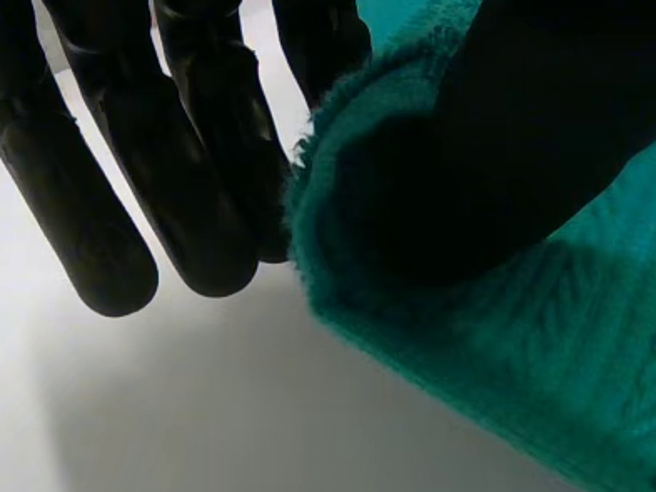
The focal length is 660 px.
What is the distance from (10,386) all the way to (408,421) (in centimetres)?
11.3

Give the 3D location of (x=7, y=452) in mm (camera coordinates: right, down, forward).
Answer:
(-77, 50, 150)

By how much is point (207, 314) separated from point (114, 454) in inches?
1.87

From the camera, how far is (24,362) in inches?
7.12

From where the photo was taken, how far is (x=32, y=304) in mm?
210

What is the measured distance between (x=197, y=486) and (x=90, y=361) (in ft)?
0.207

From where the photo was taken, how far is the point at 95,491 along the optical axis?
13.0 centimetres

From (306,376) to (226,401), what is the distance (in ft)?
0.061

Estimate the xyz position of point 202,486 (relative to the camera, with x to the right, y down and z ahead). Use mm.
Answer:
(-25, 47, 124)

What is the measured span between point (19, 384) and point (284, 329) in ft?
0.252

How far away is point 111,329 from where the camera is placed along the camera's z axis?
0.182 m

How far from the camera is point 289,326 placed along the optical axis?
161 mm

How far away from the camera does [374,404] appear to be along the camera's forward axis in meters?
0.132

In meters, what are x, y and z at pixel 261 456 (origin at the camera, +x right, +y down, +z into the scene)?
(-0.013, 0.042, 0.126)

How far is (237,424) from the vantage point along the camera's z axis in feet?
0.444

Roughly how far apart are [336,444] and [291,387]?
0.021m

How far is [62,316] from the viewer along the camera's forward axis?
0.196 m

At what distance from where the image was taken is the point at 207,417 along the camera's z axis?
0.140m
